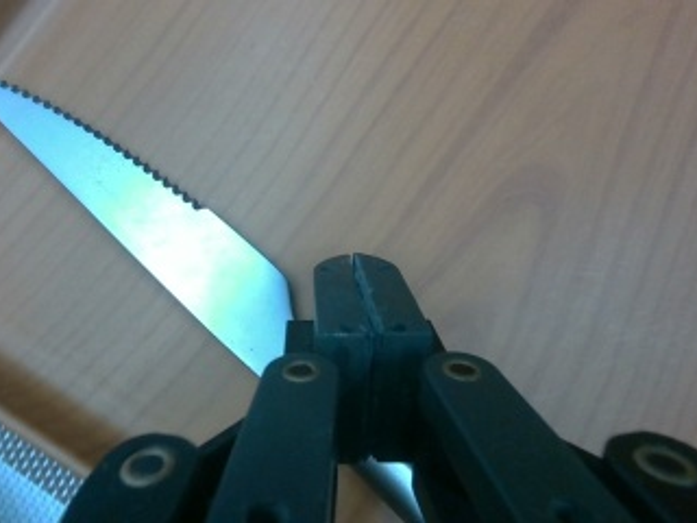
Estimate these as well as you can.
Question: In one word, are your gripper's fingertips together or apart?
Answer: Together

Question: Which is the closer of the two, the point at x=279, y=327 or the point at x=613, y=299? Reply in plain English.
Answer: From the camera's viewpoint, the closer of the point at x=279, y=327 and the point at x=613, y=299 is the point at x=279, y=327.

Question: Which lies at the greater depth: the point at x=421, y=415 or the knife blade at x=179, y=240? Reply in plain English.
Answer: Comparing how far the point at x=421, y=415 and the knife blade at x=179, y=240 are from the camera, the farther is the knife blade at x=179, y=240.

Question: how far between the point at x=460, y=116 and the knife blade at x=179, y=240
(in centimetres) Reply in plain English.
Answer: The point at x=460, y=116 and the knife blade at x=179, y=240 are 7.7 cm apart.

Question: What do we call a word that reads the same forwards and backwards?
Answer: A word that reads the same in both directions is called a palindrome.

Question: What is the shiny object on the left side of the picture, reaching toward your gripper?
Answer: It is a metal blade with a row of teeth along part of its upper edge.

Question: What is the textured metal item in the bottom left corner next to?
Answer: It is next to your black gripper, on its left side.

